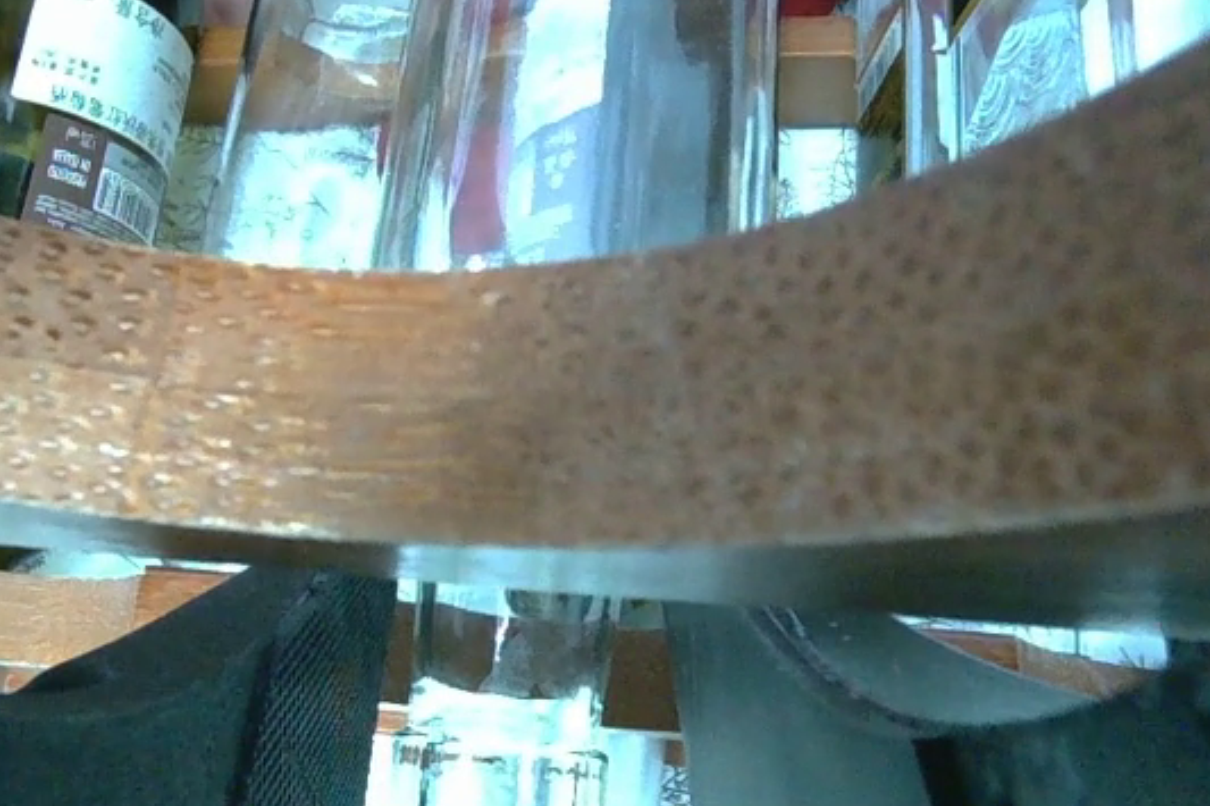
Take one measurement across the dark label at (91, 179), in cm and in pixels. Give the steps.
True span ≈ 3.6 cm
Edge pixels: (32, 165), (162, 197)
Span in pixels = √((162 - 32)² + (197 - 165)²) = 134 px
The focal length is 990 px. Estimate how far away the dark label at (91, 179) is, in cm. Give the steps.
Distance = focal length · true span / span in pixels = 990 · 3.6 / 134 = 26.6 cm
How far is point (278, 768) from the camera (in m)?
0.08
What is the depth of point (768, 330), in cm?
4.2
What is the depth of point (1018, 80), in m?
0.15
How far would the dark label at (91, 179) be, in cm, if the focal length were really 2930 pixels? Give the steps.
Distance = focal length · true span / span in pixels = 2930 · 3.6 / 134 = 78.7 cm
